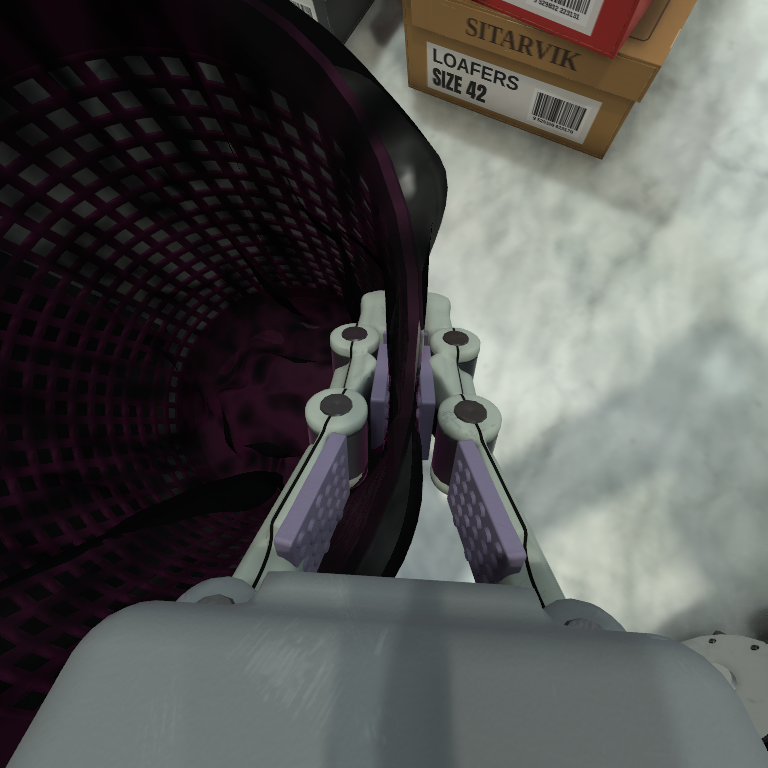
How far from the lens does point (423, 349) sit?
0.384 ft

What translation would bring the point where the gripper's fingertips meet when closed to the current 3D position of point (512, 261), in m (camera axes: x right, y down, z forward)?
(0.132, -0.118, 0.296)

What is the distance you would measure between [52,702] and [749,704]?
0.401 m

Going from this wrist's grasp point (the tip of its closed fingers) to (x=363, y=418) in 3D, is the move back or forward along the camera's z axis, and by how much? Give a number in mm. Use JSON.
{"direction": "back", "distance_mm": 45}

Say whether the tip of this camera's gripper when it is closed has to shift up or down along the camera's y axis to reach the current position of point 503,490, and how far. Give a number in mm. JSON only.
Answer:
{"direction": "down", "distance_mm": 35}

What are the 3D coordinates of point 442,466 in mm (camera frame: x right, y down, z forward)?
(14, 20, 100)

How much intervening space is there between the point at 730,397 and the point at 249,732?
0.490 metres

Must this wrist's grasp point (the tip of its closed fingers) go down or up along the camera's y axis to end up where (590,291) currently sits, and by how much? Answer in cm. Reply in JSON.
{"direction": "up", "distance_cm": 8.2}

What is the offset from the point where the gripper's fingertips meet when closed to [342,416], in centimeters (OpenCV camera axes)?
(-1.6, 2.1, -4.6)

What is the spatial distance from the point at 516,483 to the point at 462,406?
0.335 m

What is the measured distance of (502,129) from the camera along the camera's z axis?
1.518 ft

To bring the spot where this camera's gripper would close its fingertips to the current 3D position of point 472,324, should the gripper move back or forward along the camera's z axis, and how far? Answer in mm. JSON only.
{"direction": "forward", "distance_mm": 290}

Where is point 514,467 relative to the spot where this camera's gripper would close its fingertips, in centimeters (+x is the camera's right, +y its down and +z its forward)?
(12.2, 9.6, 26.1)

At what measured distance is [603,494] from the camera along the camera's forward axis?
1.267 ft

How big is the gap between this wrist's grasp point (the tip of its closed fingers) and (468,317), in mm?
309

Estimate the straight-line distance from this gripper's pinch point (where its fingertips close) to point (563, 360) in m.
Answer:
0.324

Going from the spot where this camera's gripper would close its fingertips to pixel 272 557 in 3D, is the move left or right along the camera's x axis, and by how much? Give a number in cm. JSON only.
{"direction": "left", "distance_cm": 2.7}

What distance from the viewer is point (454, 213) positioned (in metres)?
0.453

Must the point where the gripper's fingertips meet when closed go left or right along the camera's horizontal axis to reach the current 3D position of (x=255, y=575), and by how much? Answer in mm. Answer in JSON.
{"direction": "left", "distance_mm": 30}

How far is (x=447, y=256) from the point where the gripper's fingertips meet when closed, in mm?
337
